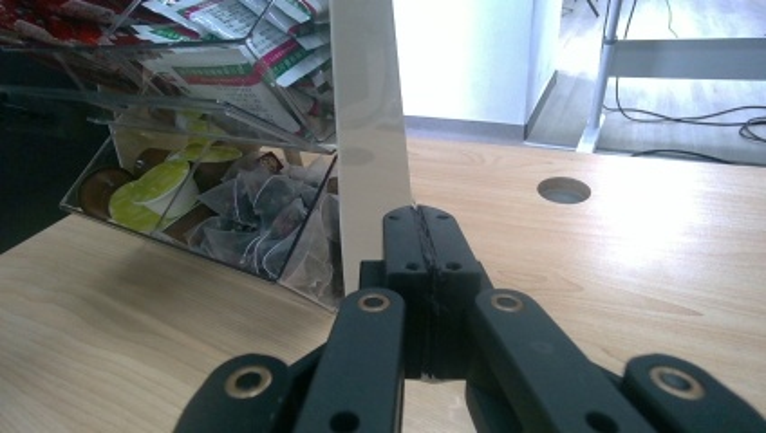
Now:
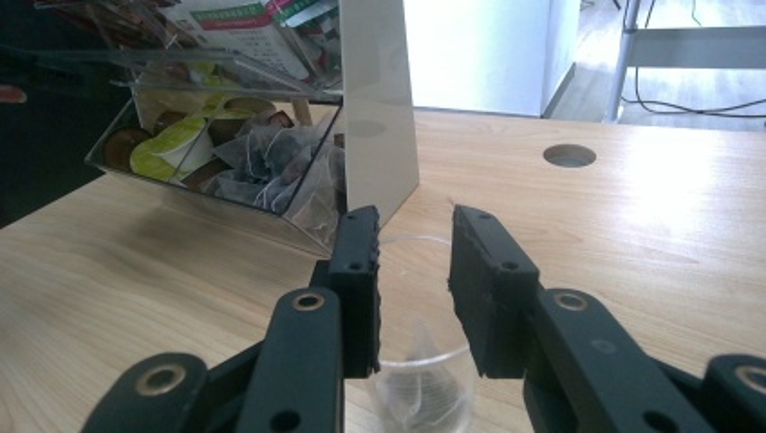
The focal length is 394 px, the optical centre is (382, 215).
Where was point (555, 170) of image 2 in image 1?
[551, 207]
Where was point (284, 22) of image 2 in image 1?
[274, 81]
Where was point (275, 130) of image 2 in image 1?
[265, 177]
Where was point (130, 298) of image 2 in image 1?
[111, 358]
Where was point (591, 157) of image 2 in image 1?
[586, 192]
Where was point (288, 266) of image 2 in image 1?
[280, 318]
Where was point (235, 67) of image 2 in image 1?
[226, 118]
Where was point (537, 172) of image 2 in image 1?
[533, 209]
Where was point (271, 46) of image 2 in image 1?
[261, 102]
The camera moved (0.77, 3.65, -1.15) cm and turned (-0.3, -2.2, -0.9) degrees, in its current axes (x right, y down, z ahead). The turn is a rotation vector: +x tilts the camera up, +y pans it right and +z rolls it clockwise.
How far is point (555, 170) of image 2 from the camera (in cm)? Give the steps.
Same point in image 1: (551, 207)
Lens distortion: small
Corrected for the turn = (551, 207) rotated by (0.3, 2.2, 0.9) degrees = (569, 208)
Shift in y = 208 - 170 = 38 px
Pixels from centre = 208 - 215 = -7 px
Depth = (focal length × move down - pixels from centre × move ahead) / shift = (394 × 3.65 - (-7) × (-1.15)) / 38 = (1438.1 - 8.05) / 38 = 1430.05 / 38 = 37.6 cm
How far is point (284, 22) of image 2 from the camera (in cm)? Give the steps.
Same point in image 1: (274, 81)
Lens distortion: small
Corrected for the turn = (274, 81) rotated by (0.3, 2.2, 0.9) degrees = (292, 78)
Shift in y = 78 - 22 = 56 px
Pixels from centre = 78 - 215 = -137 px
Depth = (focal length × move down - pixels from centre × move ahead) / shift = (394 × 3.65 - (-137) × (-1.15)) / 56 = (1438.1 - 157.55) / 56 = 1280.55 / 56 = 22.9 cm
